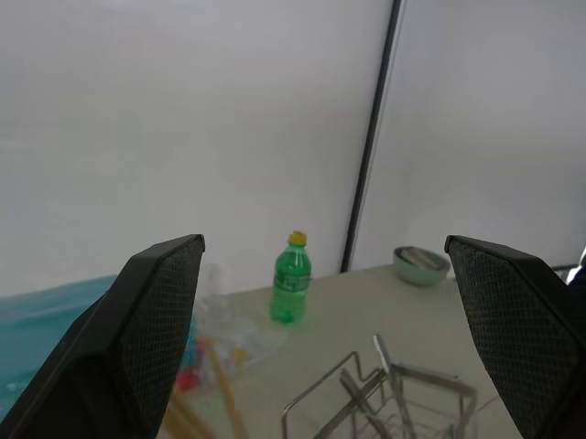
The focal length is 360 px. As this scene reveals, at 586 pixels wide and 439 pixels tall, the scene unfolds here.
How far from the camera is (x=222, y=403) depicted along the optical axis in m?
0.430

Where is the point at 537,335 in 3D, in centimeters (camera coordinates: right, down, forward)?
(4.6, 2.1, 6.7)

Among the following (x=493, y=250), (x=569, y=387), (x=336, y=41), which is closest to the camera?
(x=569, y=387)

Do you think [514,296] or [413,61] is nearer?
[514,296]

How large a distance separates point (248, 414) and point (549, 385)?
1.369ft

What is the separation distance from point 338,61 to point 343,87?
5.9 centimetres

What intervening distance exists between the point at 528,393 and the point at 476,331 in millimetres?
20

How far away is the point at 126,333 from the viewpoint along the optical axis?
0.060 meters

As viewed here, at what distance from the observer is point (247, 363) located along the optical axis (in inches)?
19.44

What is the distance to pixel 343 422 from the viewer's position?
1.373 feet

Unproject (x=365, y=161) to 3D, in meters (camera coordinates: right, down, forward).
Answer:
(0.194, -0.158, 0.965)

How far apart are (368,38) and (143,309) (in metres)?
0.916

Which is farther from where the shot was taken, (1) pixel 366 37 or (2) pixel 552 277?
(1) pixel 366 37

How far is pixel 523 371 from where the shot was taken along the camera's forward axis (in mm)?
71

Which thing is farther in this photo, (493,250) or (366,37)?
(366,37)

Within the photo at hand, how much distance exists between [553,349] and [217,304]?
0.530 metres

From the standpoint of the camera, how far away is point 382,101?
874 mm

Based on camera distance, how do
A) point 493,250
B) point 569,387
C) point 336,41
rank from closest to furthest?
point 569,387 < point 493,250 < point 336,41

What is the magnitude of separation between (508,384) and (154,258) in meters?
0.079

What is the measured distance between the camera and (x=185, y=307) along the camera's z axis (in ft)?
0.290

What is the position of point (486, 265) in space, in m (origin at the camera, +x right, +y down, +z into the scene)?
(0.045, 0.011, 0.084)

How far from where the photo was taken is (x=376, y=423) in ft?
1.378

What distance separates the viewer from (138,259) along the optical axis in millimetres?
77
